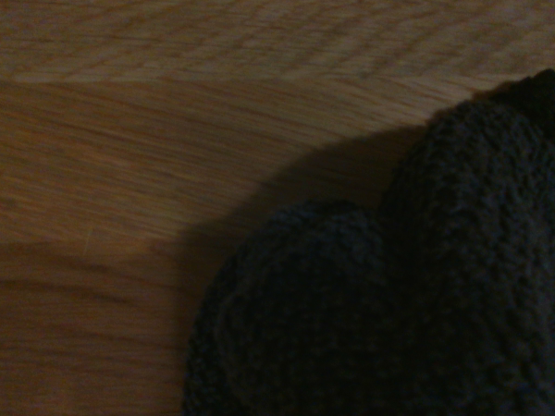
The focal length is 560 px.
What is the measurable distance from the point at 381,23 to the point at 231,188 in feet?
0.242

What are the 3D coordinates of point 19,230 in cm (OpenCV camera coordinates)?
(-7.7, 0.7, 17.0)

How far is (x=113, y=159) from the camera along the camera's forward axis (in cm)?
17.4

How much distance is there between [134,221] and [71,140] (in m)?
0.032

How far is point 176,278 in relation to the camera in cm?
16.9

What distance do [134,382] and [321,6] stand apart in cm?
13.1

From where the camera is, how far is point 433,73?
18.2 centimetres

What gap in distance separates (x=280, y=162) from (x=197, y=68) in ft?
0.133

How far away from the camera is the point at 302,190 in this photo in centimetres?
17.4

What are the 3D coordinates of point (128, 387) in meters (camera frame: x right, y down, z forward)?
(-0.043, 0.052, 0.164)

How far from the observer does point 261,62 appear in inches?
7.12

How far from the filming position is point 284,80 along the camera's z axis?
0.591 ft

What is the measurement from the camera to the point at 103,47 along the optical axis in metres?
0.180

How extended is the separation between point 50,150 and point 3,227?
0.027m

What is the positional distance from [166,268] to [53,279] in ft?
0.109

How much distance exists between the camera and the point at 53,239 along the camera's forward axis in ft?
0.557

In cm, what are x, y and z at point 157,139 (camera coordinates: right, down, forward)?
(-3.7, -2.2, 17.6)

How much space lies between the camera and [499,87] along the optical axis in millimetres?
181
